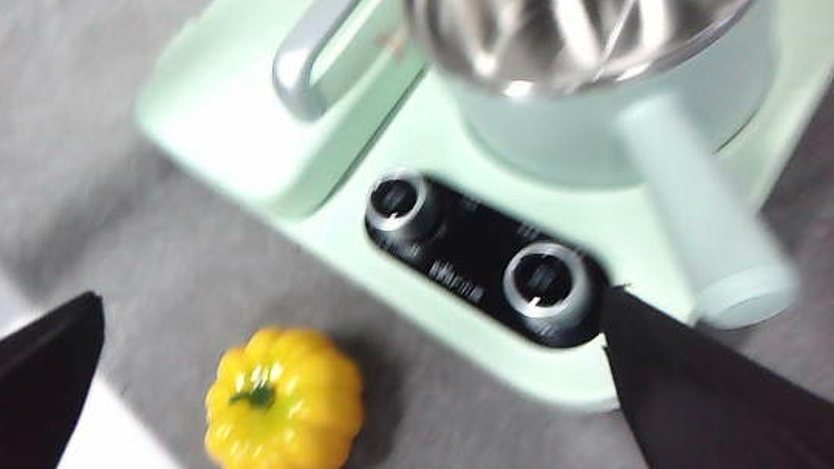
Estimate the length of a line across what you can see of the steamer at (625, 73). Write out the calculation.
Real size ≈ 14.2 cm
Endpoints: (444, 78), (772, 70)
Size in the image = √((772 - 444)² + (78 - 70)²) = 328 px
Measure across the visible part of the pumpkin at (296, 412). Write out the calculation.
Real size ≈ 8.1 cm
Endpoints: (206, 409), (362, 415)
Size in the image = √((362 - 206)² + (415 - 409)²) = 156 px
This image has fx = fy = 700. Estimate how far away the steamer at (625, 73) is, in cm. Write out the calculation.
Distance from the camera = focal length × real size / size in the image = 700 × 14.2 / 328 = 30.3 cm
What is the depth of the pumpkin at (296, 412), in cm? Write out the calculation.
Distance from the camera = focal length × real size / size in the image = 700 × 8.1 / 156 = 36.3 cm
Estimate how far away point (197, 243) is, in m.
0.493
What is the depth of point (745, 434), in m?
0.083
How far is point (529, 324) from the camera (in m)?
0.305
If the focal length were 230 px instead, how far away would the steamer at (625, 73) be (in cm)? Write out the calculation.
Distance from the camera = focal length × real size / size in the image = 230 × 14.2 / 328 = 10.0 cm
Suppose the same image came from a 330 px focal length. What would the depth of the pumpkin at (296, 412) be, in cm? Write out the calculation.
Distance from the camera = focal length × real size / size in the image = 330 × 8.1 / 156 = 17.1 cm
